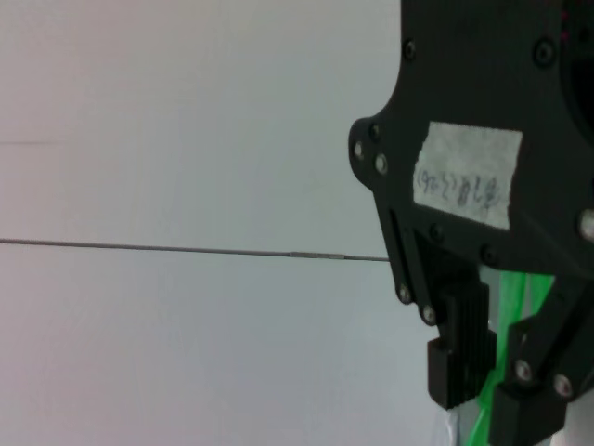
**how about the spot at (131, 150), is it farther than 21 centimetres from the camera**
Yes.

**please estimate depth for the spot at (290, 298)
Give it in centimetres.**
Approx. 45 centimetres.

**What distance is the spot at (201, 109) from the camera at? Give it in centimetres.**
Approx. 45 centimetres.

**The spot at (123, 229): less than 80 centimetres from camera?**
Yes.

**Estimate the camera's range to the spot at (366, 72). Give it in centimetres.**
Approx. 45 centimetres.

